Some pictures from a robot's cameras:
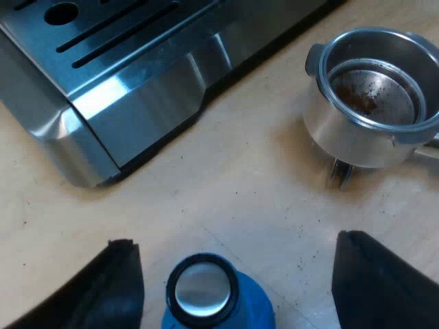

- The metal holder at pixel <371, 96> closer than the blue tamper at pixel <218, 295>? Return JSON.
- {"result": false}
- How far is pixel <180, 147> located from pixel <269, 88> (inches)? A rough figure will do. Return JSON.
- {"result_in": 3}
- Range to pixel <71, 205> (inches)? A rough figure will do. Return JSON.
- {"result_in": 9}
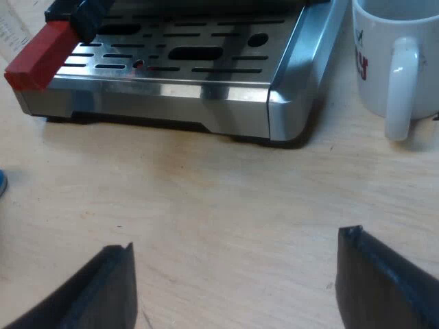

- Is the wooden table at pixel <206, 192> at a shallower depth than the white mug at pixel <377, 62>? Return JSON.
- {"result": false}
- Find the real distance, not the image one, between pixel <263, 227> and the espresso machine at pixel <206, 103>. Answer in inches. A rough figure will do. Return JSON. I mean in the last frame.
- {"result_in": 5}
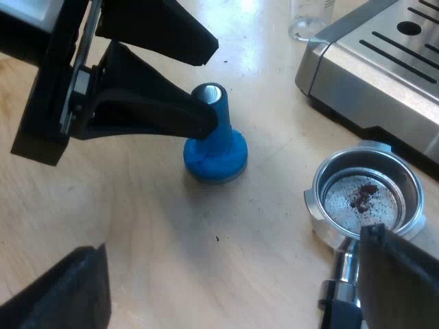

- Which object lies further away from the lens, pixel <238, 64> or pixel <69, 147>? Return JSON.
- {"result": "pixel <238, 64>"}
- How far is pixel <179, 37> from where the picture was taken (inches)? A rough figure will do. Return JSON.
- {"result_in": 10}
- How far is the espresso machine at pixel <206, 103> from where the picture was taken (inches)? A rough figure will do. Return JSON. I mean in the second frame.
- {"result_in": 14}
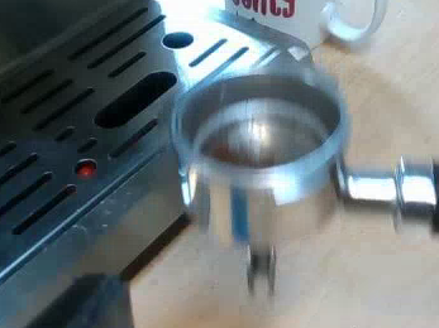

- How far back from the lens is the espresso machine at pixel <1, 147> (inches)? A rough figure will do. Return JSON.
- {"result_in": 16}
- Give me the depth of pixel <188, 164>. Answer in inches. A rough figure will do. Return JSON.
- {"result_in": 10}
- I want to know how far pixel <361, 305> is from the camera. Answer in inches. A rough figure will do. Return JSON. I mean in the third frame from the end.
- {"result_in": 4}
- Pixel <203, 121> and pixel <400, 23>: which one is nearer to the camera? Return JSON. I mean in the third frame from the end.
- {"result": "pixel <400, 23>"}
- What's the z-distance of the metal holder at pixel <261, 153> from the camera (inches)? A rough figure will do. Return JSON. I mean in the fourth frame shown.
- {"result_in": 12}
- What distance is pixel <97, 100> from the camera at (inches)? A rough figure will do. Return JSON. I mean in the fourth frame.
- {"result_in": 17}
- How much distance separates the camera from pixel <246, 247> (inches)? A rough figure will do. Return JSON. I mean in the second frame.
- {"result_in": 12}
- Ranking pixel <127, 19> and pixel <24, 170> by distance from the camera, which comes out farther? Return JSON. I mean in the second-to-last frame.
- {"result": "pixel <24, 170>"}
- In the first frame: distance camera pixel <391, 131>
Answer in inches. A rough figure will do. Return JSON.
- {"result_in": 6}
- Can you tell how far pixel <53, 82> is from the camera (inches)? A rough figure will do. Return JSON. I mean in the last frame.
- {"result_in": 17}
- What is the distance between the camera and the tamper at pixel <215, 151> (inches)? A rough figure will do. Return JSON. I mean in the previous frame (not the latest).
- {"result_in": 12}
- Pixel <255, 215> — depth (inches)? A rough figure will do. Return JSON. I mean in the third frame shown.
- {"result_in": 12}
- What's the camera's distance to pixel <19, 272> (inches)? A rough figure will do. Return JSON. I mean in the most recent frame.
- {"result_in": 13}
